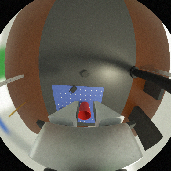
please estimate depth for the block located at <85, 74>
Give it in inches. 13.4 in or so.
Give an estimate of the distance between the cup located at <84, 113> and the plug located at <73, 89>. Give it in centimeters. roughly 18.6 cm
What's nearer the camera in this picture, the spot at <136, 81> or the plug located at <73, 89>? The plug located at <73, 89> is in front.
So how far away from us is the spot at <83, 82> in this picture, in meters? Somewhere near 0.392 m.
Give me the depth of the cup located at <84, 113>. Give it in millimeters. Approximately 398 mm.
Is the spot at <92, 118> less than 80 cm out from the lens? yes
